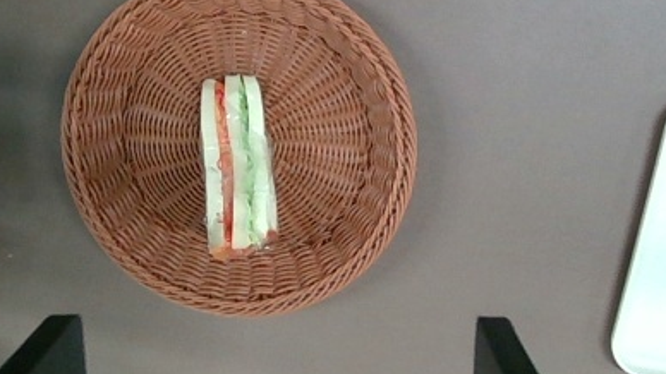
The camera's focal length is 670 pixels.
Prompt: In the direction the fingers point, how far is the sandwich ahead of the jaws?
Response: roughly 13.0 inches

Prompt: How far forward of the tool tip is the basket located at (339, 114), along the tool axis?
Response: roughly 16.1 inches

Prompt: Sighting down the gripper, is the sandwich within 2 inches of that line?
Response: nope

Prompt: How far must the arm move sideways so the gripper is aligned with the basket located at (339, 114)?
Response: 0.7 inches right

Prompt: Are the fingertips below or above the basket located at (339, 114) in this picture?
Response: below

